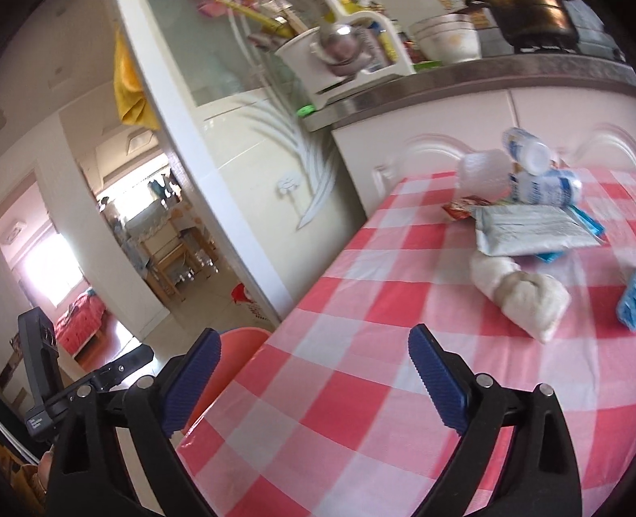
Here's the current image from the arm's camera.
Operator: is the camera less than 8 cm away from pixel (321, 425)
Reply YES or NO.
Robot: NO
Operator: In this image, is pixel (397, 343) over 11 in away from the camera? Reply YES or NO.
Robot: NO
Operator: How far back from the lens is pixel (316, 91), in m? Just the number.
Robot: 0.433
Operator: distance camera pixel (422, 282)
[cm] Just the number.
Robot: 23.6
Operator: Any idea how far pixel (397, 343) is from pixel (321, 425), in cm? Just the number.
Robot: 9.1
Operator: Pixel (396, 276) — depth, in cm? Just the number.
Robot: 26.2
